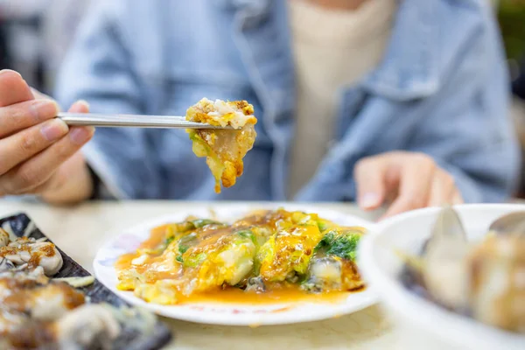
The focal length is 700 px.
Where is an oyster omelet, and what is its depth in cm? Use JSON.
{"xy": [243, 258], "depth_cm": 52.5}
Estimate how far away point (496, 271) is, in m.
0.40
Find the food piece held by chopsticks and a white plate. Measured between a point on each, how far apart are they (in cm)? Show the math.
Food piece held by chopsticks: pixel (223, 140), depth ≈ 58.2 cm
White plate: pixel (227, 310), depth ≈ 48.6 cm
Difference across the image ≈ 12.2 cm
Depth difference = 58.2 - 48.6 = 9.6 cm
Straight-line distance = sqrt(difference across the image^2 + depth difference^2) = sqrt(12.2^2 + 9.6^2) = 15.5 cm
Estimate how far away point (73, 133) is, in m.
0.62
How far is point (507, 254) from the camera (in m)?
0.40
